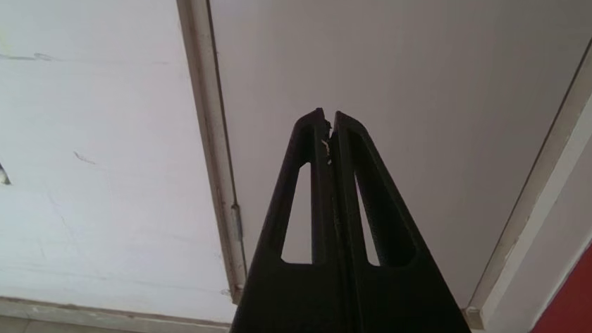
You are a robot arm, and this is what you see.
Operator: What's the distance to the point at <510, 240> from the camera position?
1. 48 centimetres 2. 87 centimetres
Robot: 2
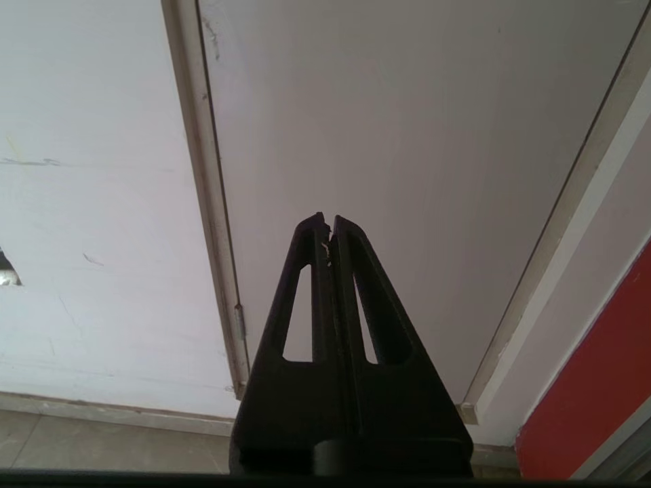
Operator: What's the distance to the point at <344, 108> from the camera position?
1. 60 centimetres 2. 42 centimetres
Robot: 1
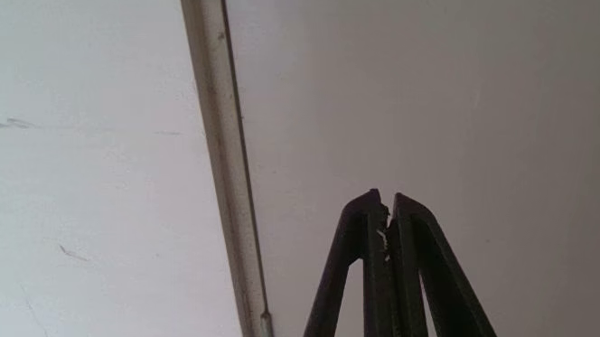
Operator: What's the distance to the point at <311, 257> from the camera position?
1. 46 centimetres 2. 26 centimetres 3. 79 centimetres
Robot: 3
